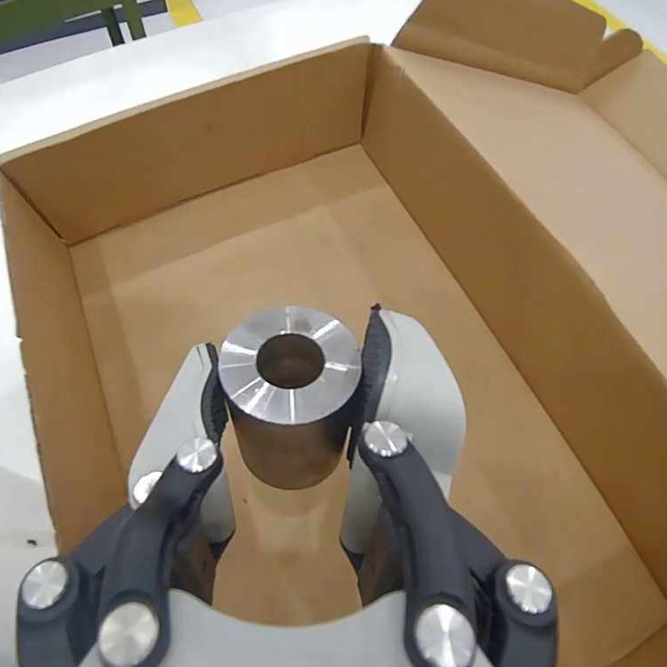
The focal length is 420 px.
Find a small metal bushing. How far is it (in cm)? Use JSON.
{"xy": [298, 445], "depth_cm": 11.2}
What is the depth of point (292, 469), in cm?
12.3
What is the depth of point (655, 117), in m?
0.285
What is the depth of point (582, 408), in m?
0.180
